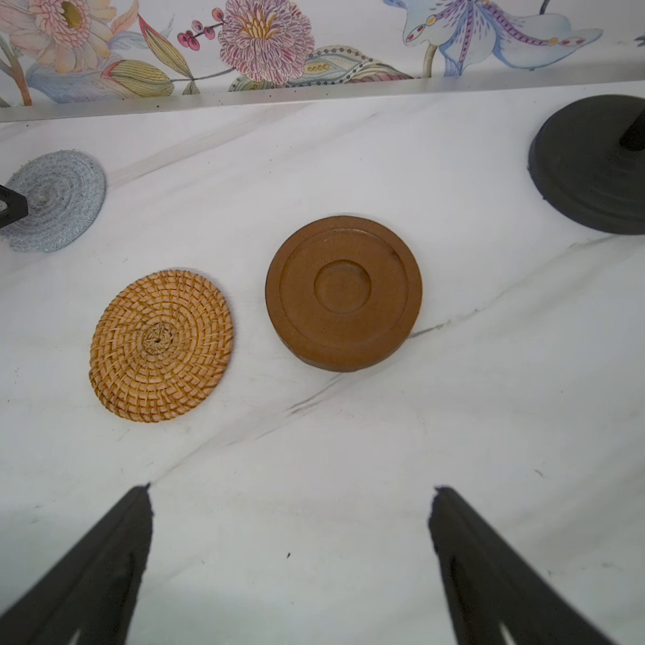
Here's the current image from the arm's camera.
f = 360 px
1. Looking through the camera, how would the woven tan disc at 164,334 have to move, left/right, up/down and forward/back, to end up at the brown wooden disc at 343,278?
Right 0.131 m; up 0.038 m; back 0.002 m
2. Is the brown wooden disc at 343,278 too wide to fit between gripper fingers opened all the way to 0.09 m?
Yep
